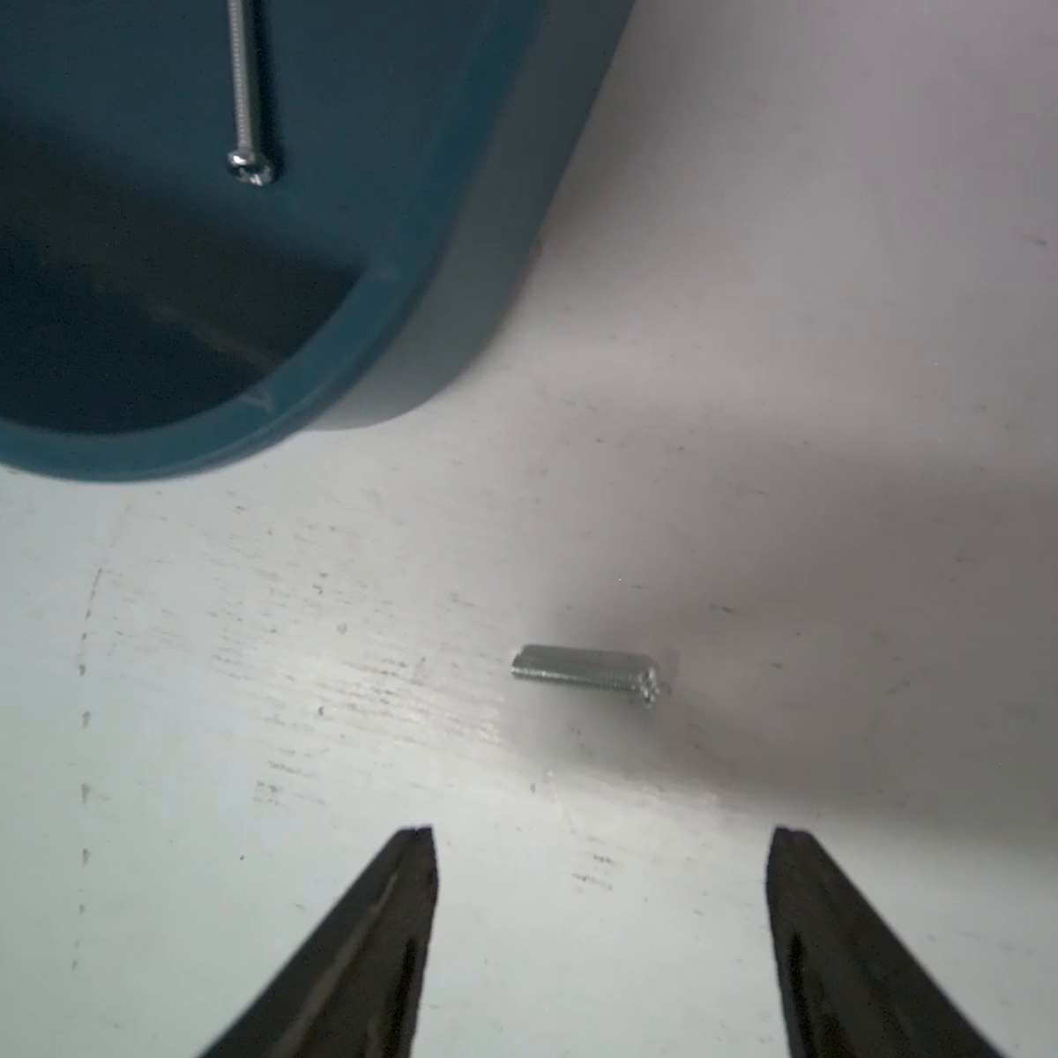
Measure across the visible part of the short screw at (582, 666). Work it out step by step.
Actual size: about 3.5 cm
Edge pixels: (517, 652), (667, 685)
Apparent size = sqrt((667 - 517)^2 + (685 - 652)^2) = 154 px
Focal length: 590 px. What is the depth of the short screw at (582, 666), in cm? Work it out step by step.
Distance from the camera = focal length * actual size / apparent size = 590 * 3.5 / 154 = 13.4 cm
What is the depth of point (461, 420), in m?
0.14
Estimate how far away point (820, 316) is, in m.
0.13
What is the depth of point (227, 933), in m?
0.15
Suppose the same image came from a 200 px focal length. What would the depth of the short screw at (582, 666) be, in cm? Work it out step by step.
Distance from the camera = focal length * actual size / apparent size = 200 * 3.5 / 154 = 4.5 cm
